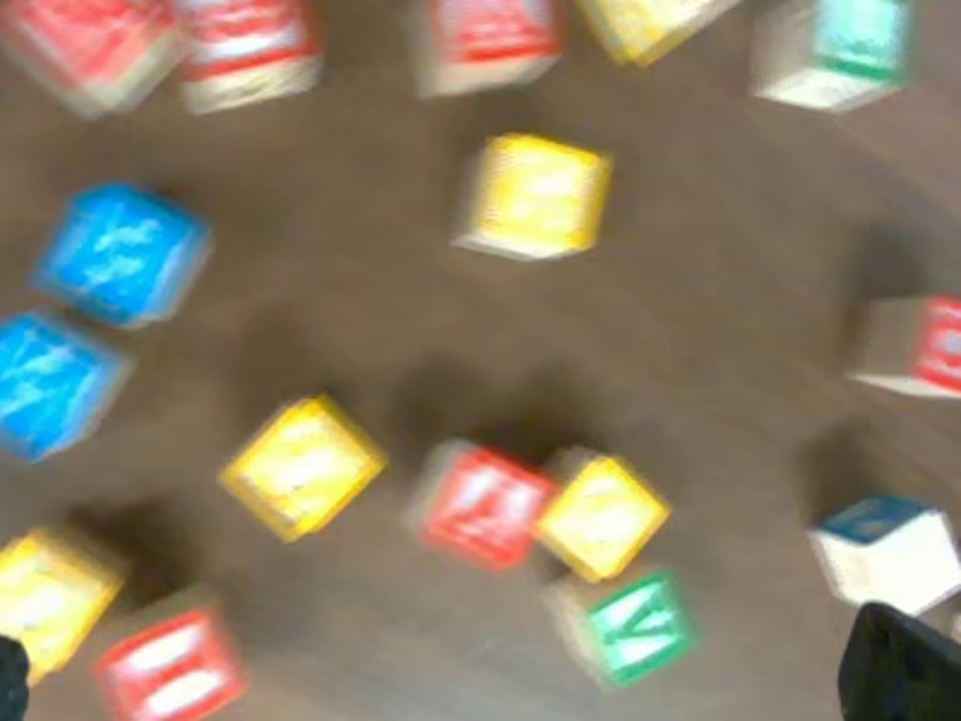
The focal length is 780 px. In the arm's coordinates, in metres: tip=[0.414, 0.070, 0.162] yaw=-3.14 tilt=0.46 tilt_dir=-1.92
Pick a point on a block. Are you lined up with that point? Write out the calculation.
Block: pixel (308, 462)
Where the gripper would land: (325, 489)
Error right in the image ≈ -0.005 m
Error up in the image ≈ 0.008 m
Image right, in the arm's axes = (cos(yaw), sin(yaw)) = (cos(-3.14), sin(-3.14)) = (-1.000, -0.002)
Image up, in the arm's axes = (-sin(yaw), cos(yaw)) = (0.002, -1.000)
Move = error right × image right + error up × image up = -0.005 × (-1.000, -0.002) + 0.008 × (0.002, -1.000) = (0.005, -0.008) m
New position = tip + move = (0.414, 0.070) + (0.005, -0.008) = (0.419, 0.062) m
Length of the move = √(0.005² + (-0.008)²) = 0.009 m
Lined up (within 0.02 m)? 0.009 < 0.02, so yes
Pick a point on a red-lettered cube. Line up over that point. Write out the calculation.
Red-lettered cube: pixel (85, 18)
Where the gripper would land: (325, 489)
Error right in the image ≈ -0.070 m
Error up in the image ≈ 0.134 m
Image right, in the arm's axes = (cos(yaw), sin(yaw)) = (cos(-3.14), sin(-3.14)) = (-1.000, -0.002)
Image up, in the arm's axes = (-sin(yaw), cos(yaw)) = (0.002, -1.000)
Move = error right × image right + error up × image up = -0.070 × (-1.000, -0.002) + 0.134 × (0.002, -1.000) = (0.070, -0.134) m
New position = tip + move = (0.414, 0.070) + (0.070, -0.134) = (0.484, -0.064) m
Length of the move = √(0.070² + (-0.134)²) = 0.151 m
Lined up already (within 0.02 m)? 0.151 ≥ 0.02, so no
